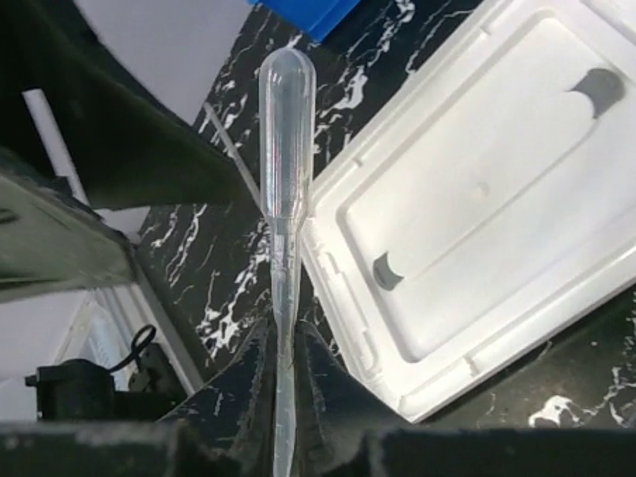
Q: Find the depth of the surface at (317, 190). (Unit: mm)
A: That's 475 millimetres.
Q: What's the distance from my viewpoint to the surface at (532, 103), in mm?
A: Maybe 370 millimetres.
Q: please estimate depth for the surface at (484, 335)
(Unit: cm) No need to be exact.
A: Looks like 35 centimetres.
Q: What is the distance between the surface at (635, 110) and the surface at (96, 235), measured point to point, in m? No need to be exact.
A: Estimated: 0.31 metres.
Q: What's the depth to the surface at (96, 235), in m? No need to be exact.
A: Around 0.14 metres.
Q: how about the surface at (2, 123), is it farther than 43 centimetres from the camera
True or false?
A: False
